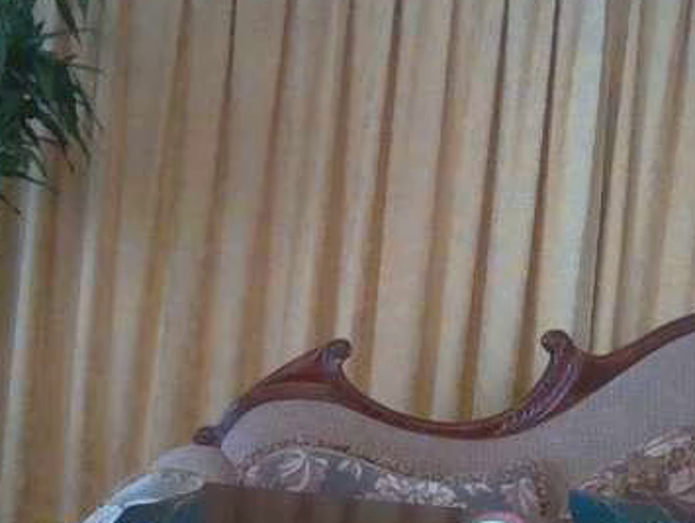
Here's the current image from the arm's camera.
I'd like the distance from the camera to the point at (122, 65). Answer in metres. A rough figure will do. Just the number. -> 2.55
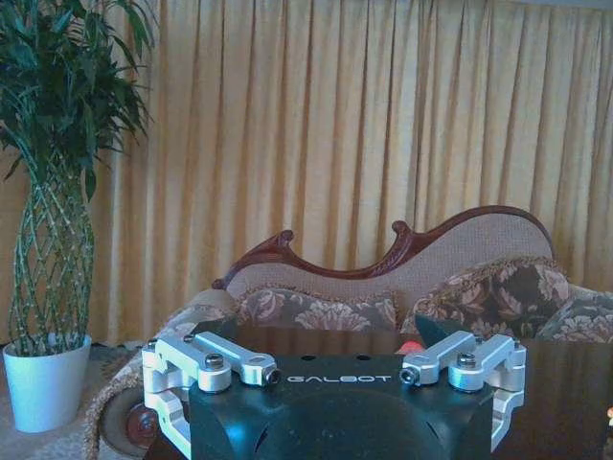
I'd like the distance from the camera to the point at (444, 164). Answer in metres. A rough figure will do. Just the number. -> 2.43
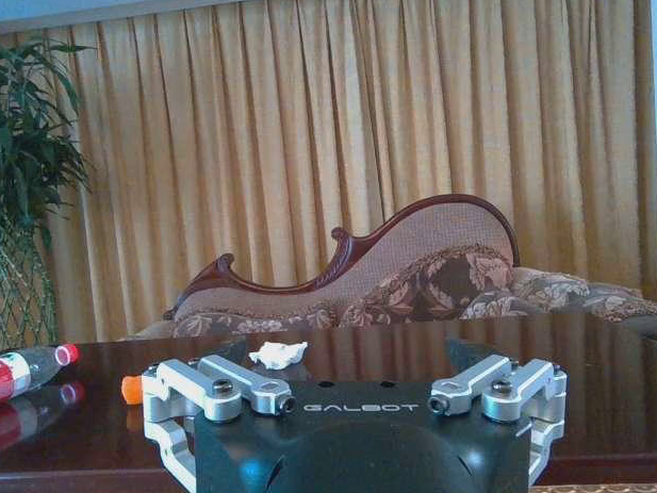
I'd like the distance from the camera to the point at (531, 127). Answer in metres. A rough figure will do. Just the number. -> 2.40
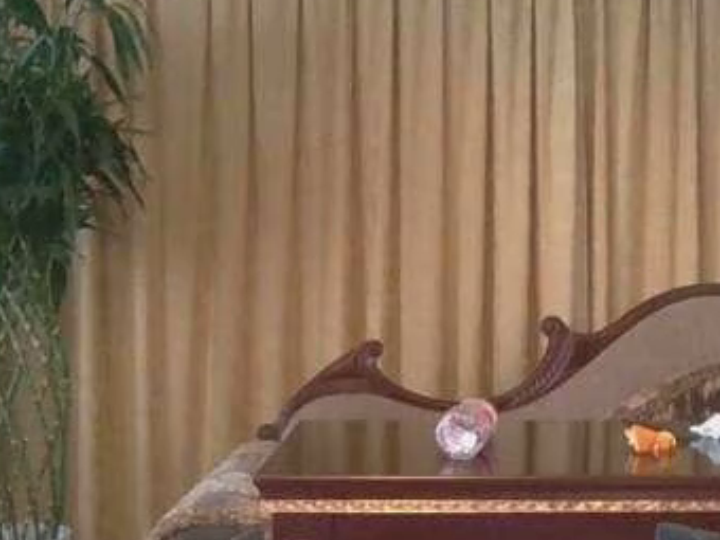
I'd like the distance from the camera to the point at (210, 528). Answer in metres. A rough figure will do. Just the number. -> 1.58
